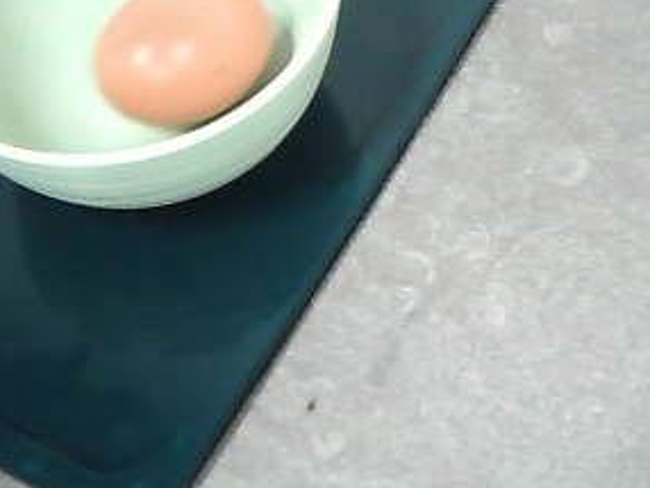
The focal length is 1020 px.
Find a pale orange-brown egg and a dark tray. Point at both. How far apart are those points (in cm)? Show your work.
Pale orange-brown egg: pixel (182, 51), depth: about 31.1 cm
Dark tray: pixel (82, 346), depth: about 31.4 cm
Gap across the image: about 9.4 cm
Depth gap = 31.4 - 31.1 = 0.3 cm
Straight-line distance = sqrt(gap across the image^2 + depth gap^2) = sqrt(9.4^2 + 0.3^2) = 9.4 cm
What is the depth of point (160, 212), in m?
0.334
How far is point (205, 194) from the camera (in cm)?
33.6
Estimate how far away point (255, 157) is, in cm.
30.1
